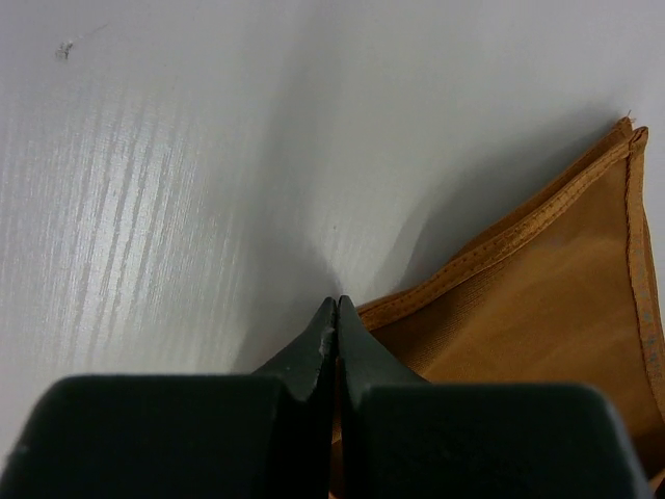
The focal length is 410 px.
Does point column 51, row 74 appear deeper in the image than point column 142, row 396? Answer: yes
Between point column 142, row 396 and point column 339, row 310, what's the distance in mm? Leave out the unit. Answer: 96
At what distance from the camera does point column 339, row 310 appear in mm? Leave out the unit. Answer: 129
Can you measure point column 289, row 228 to point column 51, row 74 in mm? Leave out the unit. Answer: 78
I need the actual distance from point column 461, row 86 to point column 461, row 147, not the on-screen one. Use mm. Leave out the unit. Answer: 20
